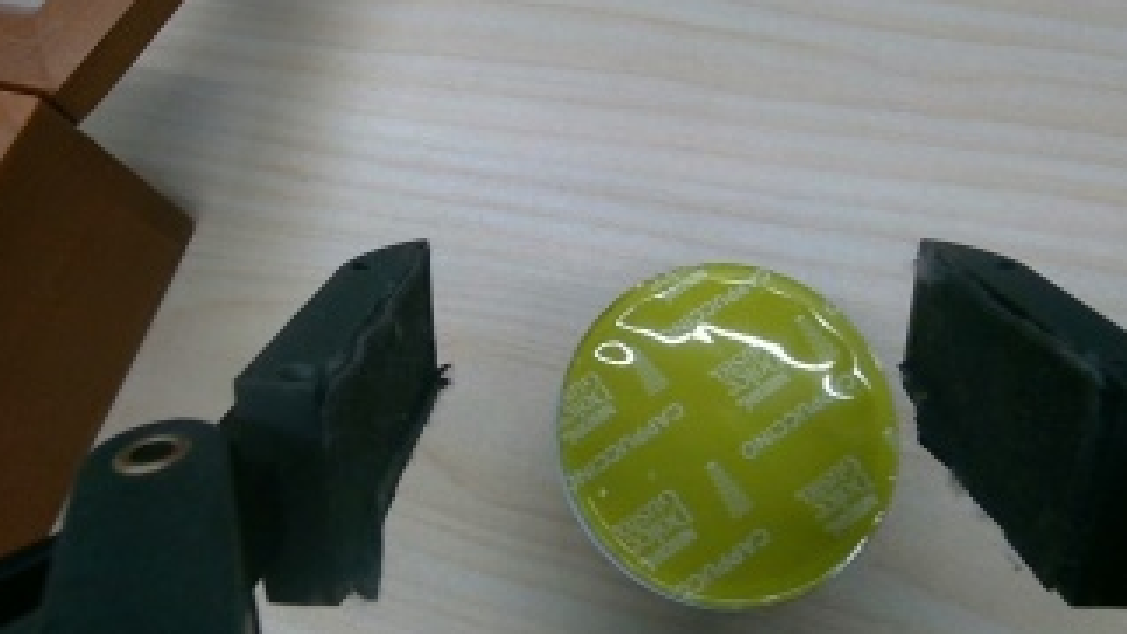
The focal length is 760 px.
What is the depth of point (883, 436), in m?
0.10
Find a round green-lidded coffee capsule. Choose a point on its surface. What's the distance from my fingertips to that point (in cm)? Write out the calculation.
Where the fingertips would meet: pixel (664, 282), depth ≈ 11.2 cm
Round green-lidded coffee capsule: pixel (726, 401), depth ≈ 11.5 cm
Forward = object depth − fingertip depth = 11.5 − 11.2 = 0.3 cm
Right of the fingertips ≈ 0.9 cm
Down from the fingertips ≈ 1.8 cm
Total distance = √(forward² + right² + down²) = √(0.3² + 0.9² + 1.8²) = 2.0 cm
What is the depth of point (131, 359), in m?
0.16
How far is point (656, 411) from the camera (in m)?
0.12
